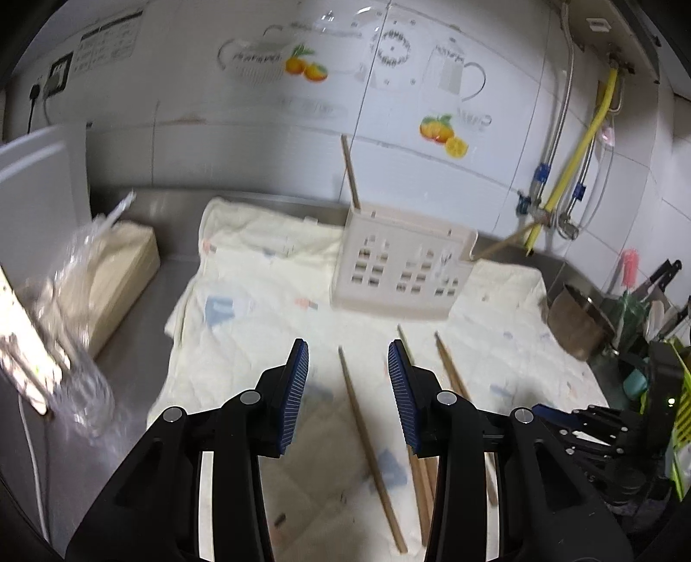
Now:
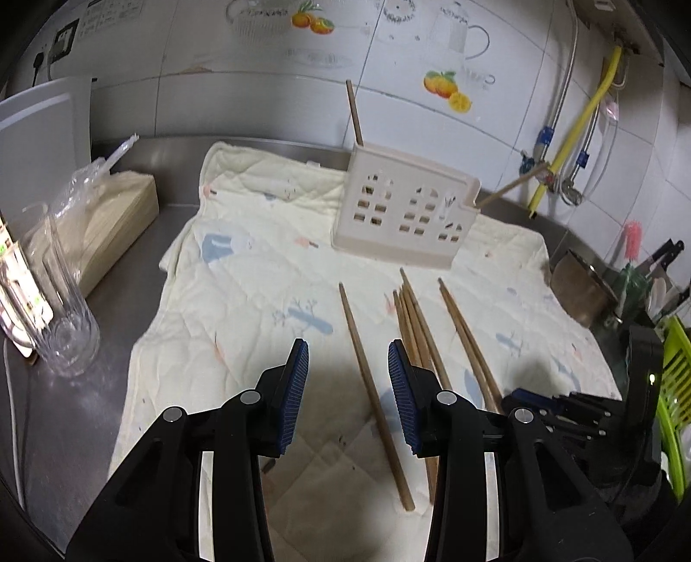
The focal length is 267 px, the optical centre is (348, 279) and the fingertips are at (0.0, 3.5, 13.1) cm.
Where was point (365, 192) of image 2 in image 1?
[362, 255]
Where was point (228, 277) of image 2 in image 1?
[232, 343]
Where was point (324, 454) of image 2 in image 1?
[328, 509]
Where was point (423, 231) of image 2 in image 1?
[419, 289]
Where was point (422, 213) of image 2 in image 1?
[418, 272]
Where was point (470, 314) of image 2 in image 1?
[465, 367]
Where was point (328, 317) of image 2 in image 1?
[328, 382]
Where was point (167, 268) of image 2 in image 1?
[173, 333]
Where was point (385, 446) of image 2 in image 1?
[382, 500]
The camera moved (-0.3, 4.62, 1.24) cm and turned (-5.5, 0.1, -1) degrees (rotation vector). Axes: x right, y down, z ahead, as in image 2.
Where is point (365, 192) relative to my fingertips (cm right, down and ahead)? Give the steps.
Same point in image 1: (362, 255)
Lens distortion: too large to triangulate
Depth: about 31.7 cm
Right of the camera: about 2.1 cm
Down from the camera: about -10.8 cm
Offset = (right, down, depth) - fingertips = (2.1, -10.8, 31.7) - (0.0, 3.5, 13.1) = (2.1, -14.3, 18.6) cm
Between the fingers? no
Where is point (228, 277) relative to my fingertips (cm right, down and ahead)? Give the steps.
Same point in image 1: (232, 343)
Lens distortion: too large to triangulate
Depth: about 27.0 cm
Right of the camera: about -13.1 cm
Down from the camera: about -0.3 cm
Offset = (right, down, depth) - fingertips = (-13.1, -0.3, 27.0) - (0.0, 3.5, 13.1) = (-13.1, -3.8, 13.9) cm
Between the fingers? no
